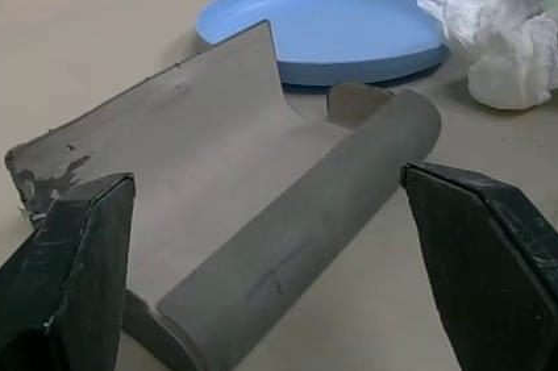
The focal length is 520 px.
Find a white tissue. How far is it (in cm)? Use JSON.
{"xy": [494, 21], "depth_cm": 25.0}
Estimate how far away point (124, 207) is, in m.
0.097
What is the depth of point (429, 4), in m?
0.280
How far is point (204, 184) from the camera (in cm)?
23.2
